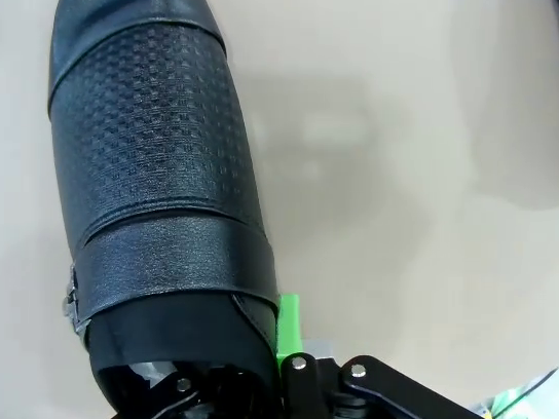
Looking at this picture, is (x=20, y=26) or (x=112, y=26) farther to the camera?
(x=20, y=26)

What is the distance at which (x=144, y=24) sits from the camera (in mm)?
118

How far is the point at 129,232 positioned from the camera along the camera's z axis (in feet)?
0.331

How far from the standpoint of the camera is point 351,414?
3.69 inches

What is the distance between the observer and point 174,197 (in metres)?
0.106

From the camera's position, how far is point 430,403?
3.18 inches

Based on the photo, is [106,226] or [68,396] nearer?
[106,226]

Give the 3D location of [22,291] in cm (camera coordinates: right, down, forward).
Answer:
(-15.3, 4.8, 18.1)

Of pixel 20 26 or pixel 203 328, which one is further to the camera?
pixel 20 26

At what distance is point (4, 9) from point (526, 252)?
0.349 m

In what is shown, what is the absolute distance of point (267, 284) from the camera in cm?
11.6

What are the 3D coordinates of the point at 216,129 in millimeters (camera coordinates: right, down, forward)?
(-21, -26, 121)

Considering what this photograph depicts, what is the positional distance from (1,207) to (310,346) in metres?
0.196

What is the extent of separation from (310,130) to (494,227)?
0.420ft

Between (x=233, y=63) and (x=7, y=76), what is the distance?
4.88 inches

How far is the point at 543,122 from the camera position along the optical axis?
0.621ft

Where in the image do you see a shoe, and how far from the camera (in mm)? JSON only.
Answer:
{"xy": [153, 166], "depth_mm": 107}

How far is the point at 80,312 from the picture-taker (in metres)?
0.100
